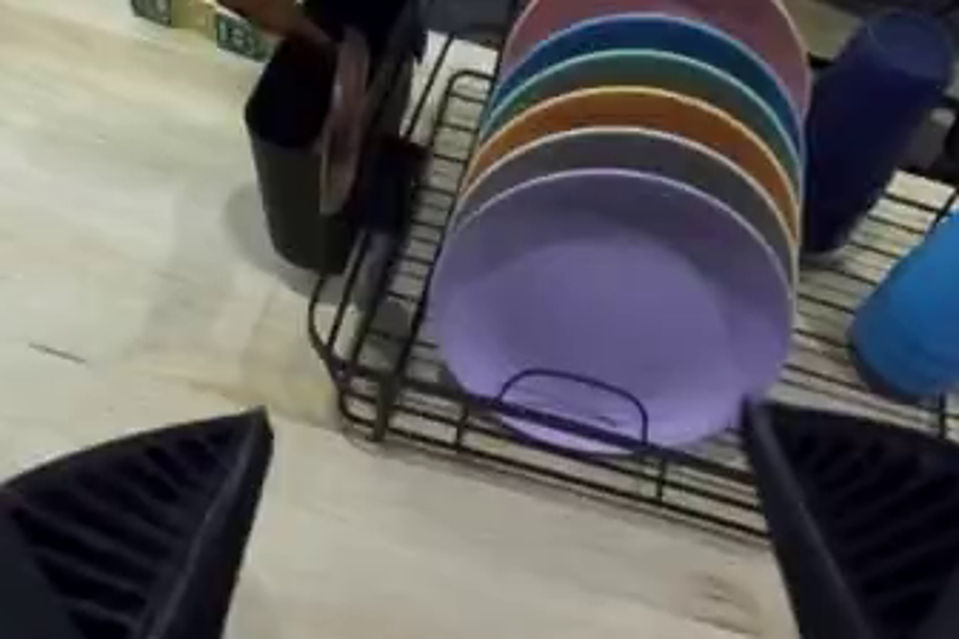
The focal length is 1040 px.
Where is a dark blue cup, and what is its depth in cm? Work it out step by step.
Position in the image: (883, 87)
Endpoints: (813, 100), (900, 155)
Apparent size = sqrt((900 - 813)**2 + (155 - 100)**2) = 103 px
Physical size ~ 5.6 cm
Depth = focal length * physical size / apparent size = 1040 * 5.6 / 103 = 56.5 cm
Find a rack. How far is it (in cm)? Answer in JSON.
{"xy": [406, 403], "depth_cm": 56.3}
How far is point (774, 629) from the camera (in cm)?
53.1
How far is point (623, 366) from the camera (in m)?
0.539
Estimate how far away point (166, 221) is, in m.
0.599
